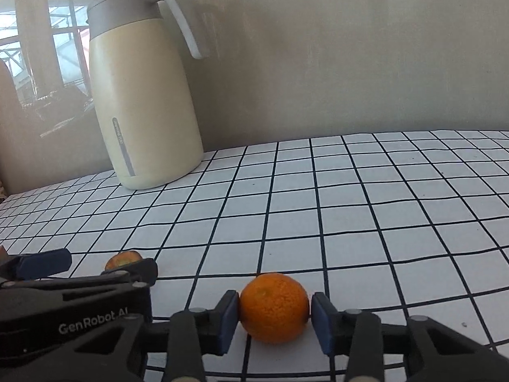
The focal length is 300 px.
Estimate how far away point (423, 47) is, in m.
0.36
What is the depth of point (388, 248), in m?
0.21
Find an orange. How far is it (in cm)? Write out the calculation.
Pixel: (273, 307)
Edge pixels: (274, 272), (274, 343)
Apparent span = 343 - 272 = 71 px
Actual span ≈ 3.3 cm
Distance = focal length × actual span / apparent span = 300 × 3.3 / 71 = 13.9 cm
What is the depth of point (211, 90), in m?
0.43
